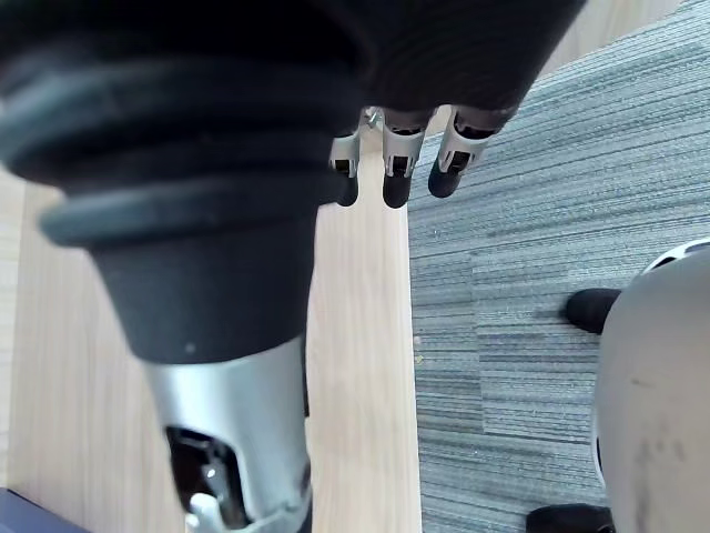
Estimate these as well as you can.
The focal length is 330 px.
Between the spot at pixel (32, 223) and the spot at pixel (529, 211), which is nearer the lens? the spot at pixel (32, 223)
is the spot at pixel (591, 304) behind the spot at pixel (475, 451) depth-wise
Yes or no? no
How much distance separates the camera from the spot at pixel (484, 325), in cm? 59.2cm
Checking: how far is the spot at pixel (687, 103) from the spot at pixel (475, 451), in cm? 63.7cm
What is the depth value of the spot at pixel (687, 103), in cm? 47.9cm
